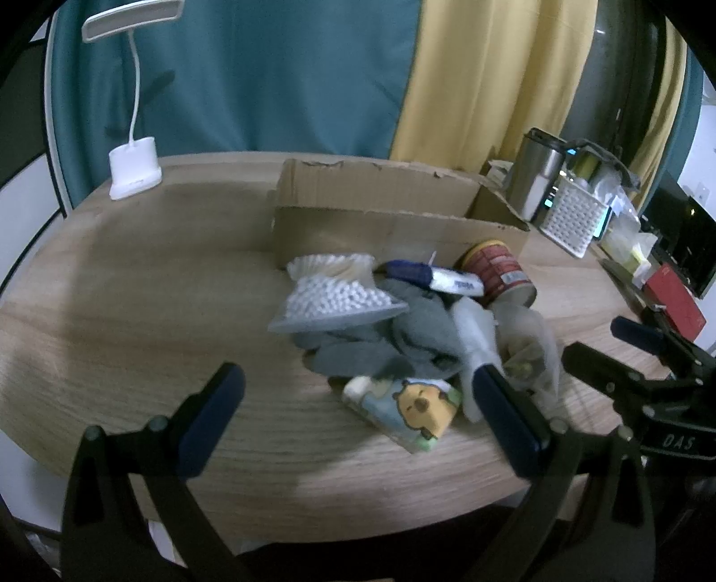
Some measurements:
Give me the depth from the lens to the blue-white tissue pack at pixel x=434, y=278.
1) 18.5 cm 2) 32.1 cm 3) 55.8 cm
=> 1) 18.5 cm
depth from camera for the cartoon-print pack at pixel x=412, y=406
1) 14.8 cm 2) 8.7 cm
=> 1) 14.8 cm
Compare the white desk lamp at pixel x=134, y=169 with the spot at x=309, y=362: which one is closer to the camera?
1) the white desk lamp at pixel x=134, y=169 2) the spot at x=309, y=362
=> 2) the spot at x=309, y=362
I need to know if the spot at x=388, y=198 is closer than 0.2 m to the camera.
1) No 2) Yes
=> 1) No
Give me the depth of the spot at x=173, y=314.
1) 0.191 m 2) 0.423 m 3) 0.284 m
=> 1) 0.191 m
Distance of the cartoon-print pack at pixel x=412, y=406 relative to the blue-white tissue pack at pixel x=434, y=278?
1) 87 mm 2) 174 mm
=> 1) 87 mm
